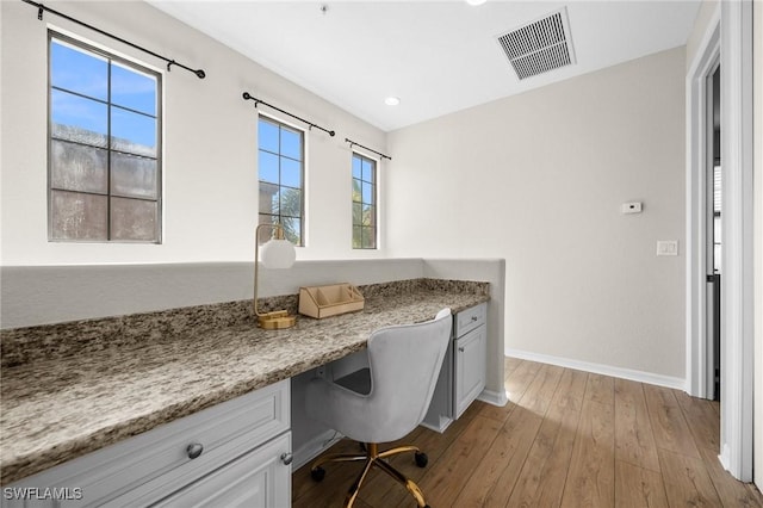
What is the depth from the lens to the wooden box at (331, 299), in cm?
163.9
